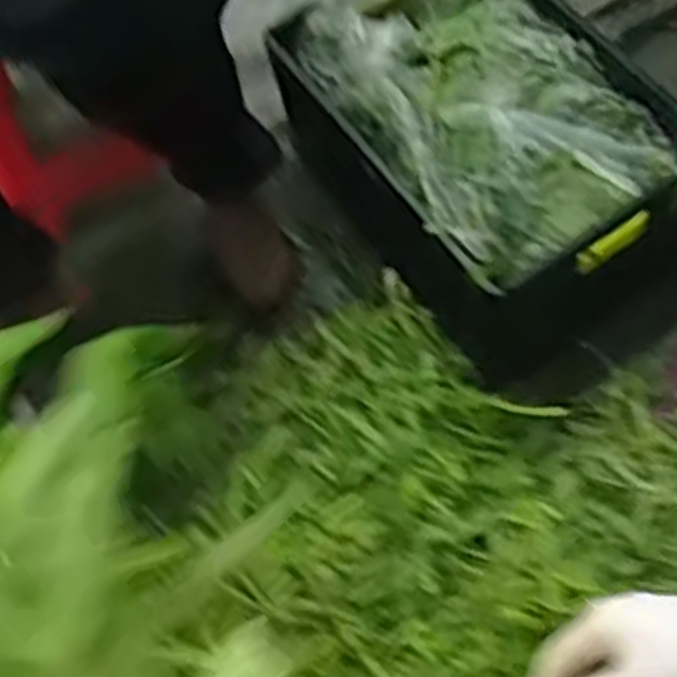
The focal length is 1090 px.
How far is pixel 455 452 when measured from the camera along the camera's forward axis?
3.903ft

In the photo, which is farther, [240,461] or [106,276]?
[106,276]

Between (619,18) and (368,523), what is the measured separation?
49.18 inches

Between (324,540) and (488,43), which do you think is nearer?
(324,540)

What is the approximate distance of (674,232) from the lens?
4.990 feet

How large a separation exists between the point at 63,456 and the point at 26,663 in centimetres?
5.6

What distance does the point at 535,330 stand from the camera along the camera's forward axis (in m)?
1.62

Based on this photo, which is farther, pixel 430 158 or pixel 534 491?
pixel 430 158

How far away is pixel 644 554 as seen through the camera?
1.44 m

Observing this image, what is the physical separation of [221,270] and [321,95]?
0.33m

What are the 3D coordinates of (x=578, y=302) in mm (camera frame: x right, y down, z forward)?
(355, -53, 1595)

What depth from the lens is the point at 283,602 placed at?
1.13 m

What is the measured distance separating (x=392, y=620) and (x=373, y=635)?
0.02m

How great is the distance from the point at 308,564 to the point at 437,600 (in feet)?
0.45

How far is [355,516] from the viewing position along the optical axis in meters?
1.15

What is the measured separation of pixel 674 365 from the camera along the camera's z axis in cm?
155.0

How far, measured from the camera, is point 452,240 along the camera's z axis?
1.40m

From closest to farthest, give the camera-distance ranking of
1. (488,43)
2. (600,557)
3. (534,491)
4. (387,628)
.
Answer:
(387,628), (534,491), (600,557), (488,43)

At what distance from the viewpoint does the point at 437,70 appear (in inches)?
62.73

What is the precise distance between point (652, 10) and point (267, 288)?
882mm

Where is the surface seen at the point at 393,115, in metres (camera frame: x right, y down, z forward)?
(0.076, -0.306, 1.479)

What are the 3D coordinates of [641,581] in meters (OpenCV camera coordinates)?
(0.390, 0.311, 1.406)

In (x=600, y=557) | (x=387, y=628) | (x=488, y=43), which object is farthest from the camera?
(x=488, y=43)
